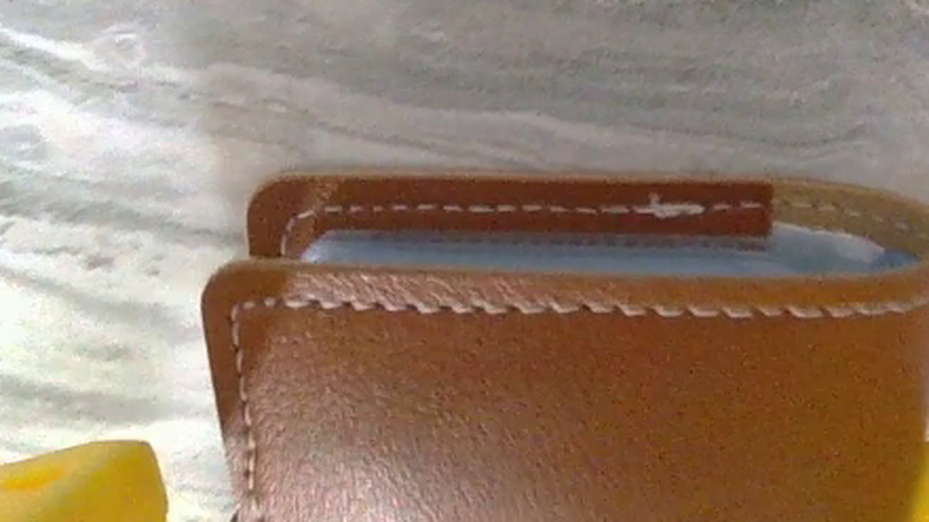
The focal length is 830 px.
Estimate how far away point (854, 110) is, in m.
0.09
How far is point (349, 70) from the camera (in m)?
0.09
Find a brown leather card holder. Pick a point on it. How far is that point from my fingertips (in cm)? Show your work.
Where the fingertips would meet: pixel (532, 488), depth ≈ 9.3 cm
Brown leather card holder: pixel (575, 451), depth ≈ 8.0 cm
Ahead = object depth - fingertip depth = 8.0 - 9.3 = -1.3 cm
Right of the fingertips ≈ 0.4 cm
Down from the fingertips ≈ -0.9 cm
Straight-line distance = √(ahead² + right² + down²) = √((-1.3)² + 0.4² + (-0.9)²) = 1.6 cm
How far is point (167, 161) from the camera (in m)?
0.09
